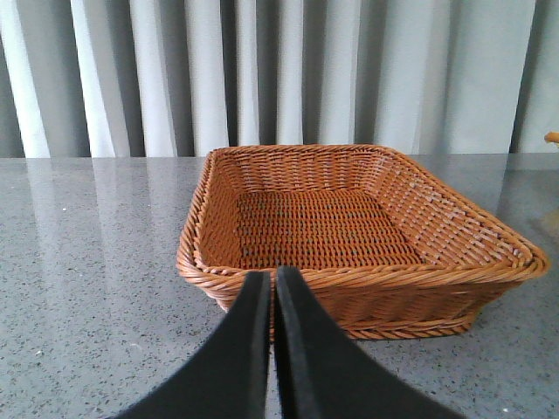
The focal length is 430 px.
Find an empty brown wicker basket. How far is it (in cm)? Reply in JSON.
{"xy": [367, 283], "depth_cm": 25.6}
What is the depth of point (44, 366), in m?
0.284
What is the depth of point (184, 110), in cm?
78.3
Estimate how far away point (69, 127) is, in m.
0.770
